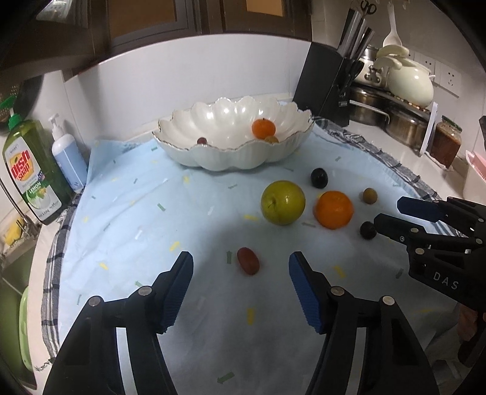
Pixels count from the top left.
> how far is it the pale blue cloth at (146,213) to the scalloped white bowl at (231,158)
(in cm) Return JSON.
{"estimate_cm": 13.7}
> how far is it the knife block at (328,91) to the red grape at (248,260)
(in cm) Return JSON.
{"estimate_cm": 44.1}
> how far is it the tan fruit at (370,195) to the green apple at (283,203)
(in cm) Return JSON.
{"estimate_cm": 13.7}
